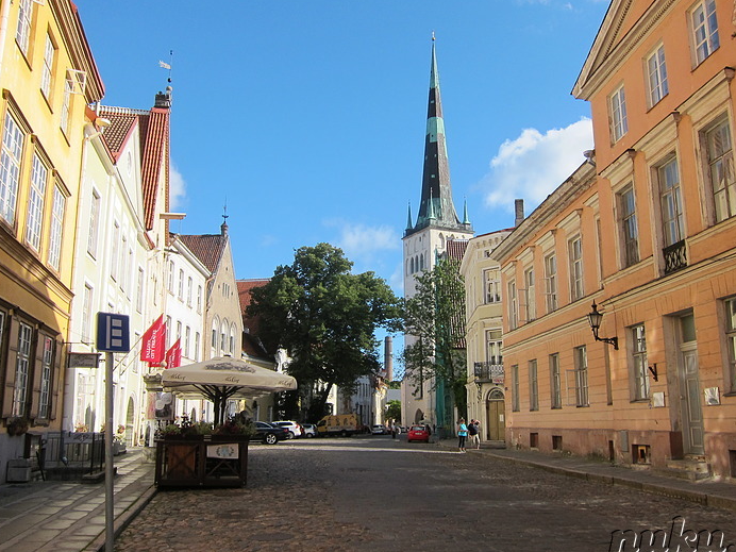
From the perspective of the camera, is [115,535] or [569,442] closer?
[115,535]

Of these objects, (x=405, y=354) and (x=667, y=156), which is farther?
(x=405, y=354)

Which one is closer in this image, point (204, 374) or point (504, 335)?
point (204, 374)

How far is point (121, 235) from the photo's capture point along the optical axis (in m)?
26.4

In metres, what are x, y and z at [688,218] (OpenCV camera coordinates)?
(6.78, -1.21, 15.28)

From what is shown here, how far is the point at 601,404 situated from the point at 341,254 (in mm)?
41423

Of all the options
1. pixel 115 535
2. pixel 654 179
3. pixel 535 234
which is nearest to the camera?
pixel 115 535

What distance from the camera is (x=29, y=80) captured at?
1420 cm

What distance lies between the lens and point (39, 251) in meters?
16.0

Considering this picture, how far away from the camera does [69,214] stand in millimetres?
18456

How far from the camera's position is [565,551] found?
24.5 ft

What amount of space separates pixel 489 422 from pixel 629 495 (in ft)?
99.7

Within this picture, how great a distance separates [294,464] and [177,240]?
20.2 meters

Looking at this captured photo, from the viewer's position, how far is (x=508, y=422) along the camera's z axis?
31.5 metres

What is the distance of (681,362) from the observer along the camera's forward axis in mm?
16253

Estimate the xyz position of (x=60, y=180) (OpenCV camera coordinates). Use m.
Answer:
(-7.27, -2.26, 17.22)

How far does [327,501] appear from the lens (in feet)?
39.8

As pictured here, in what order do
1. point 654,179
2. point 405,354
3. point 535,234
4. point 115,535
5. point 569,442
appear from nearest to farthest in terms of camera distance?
1. point 115,535
2. point 654,179
3. point 569,442
4. point 535,234
5. point 405,354

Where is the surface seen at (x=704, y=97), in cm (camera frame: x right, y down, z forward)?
(682, -362, 1465)

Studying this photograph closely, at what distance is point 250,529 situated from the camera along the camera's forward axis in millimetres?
9175

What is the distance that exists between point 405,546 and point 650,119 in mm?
13112

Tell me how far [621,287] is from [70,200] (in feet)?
47.0

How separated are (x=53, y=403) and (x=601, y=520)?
43.0ft
